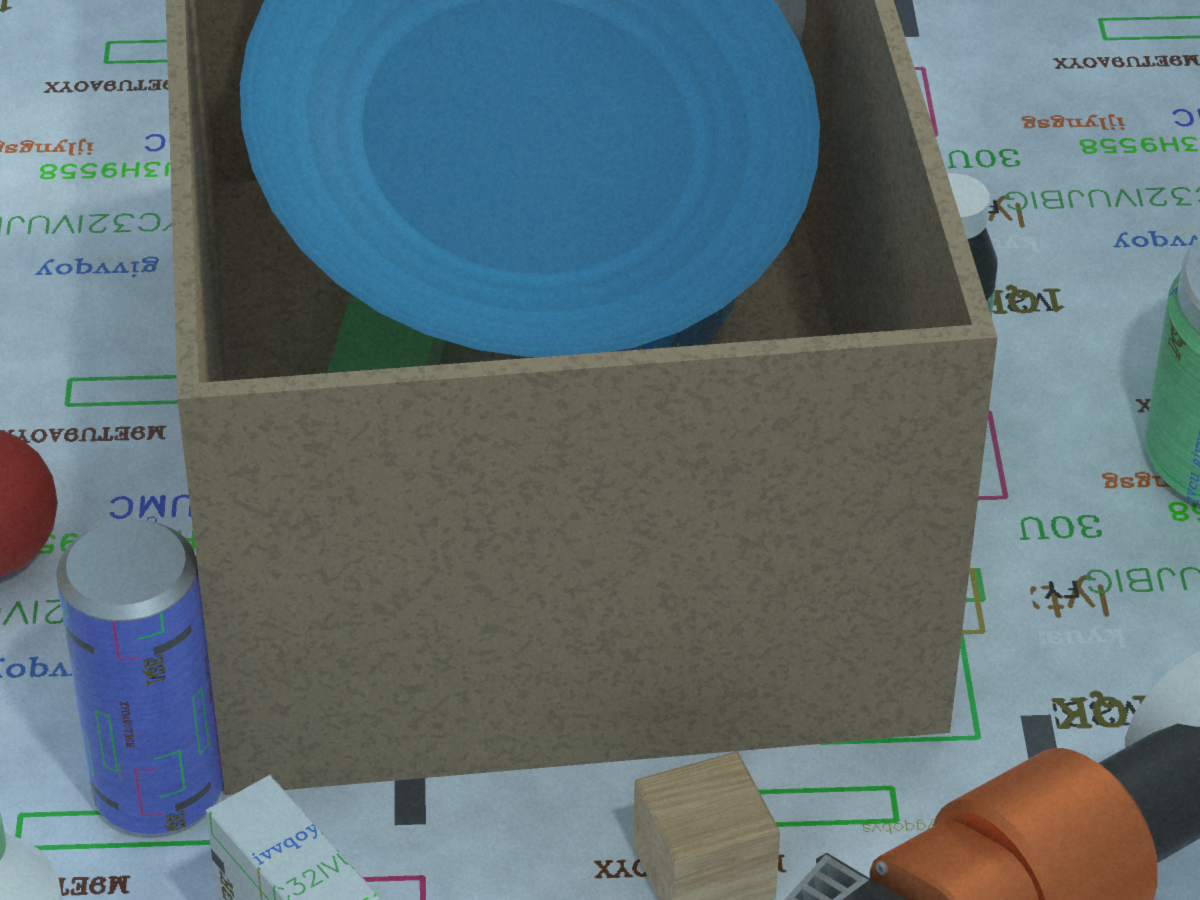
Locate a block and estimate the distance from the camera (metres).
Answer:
[706,832], 1.228 metres

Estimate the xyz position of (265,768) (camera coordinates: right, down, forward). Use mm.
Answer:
(-135, 129, 1289)

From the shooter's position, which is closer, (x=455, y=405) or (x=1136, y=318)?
(x=455, y=405)

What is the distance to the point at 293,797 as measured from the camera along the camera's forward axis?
51.05 inches

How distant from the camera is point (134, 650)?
1.202 metres

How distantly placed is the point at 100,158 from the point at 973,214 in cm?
46.8

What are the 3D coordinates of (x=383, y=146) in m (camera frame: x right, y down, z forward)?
(-0.089, -0.125, 1.311)

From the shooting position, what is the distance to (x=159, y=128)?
5.294ft

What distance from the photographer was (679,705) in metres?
1.292

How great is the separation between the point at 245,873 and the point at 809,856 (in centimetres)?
23.7

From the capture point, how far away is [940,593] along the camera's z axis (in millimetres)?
1263

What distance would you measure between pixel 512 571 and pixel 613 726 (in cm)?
10.3

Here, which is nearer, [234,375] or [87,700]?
[87,700]

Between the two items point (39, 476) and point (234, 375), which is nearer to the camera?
point (39, 476)

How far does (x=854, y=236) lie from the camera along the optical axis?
1415 millimetres

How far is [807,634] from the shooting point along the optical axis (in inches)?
50.04

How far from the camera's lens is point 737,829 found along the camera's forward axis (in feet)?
4.033

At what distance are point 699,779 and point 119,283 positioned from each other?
44.1cm
